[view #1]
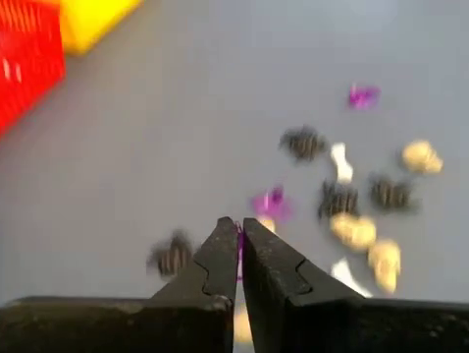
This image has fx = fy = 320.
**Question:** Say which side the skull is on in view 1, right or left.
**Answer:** right

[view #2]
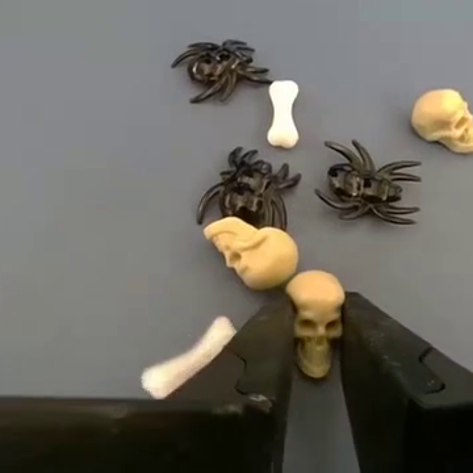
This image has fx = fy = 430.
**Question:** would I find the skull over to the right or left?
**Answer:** right

